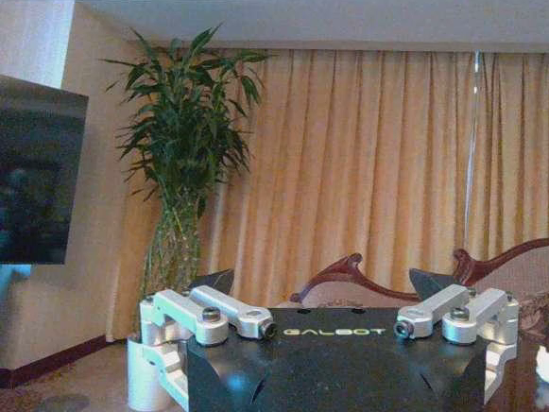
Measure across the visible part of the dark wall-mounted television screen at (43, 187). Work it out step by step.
Physical size ≈ 93.7 cm
Edge pixels: (43, 86), (43, 264)
Size in pixels = 264 - 86 = 178 px
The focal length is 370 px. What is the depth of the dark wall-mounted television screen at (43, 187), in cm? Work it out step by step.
Depth = focal length * physical size / size in pixels = 370 * 93.7 / 178 = 194.8 cm
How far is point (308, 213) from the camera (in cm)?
264.6
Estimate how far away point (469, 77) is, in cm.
258.5
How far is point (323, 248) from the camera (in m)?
2.613
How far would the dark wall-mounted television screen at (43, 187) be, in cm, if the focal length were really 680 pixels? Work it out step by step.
Depth = focal length * physical size / size in pixels = 680 * 93.7 / 178 = 358.0 cm
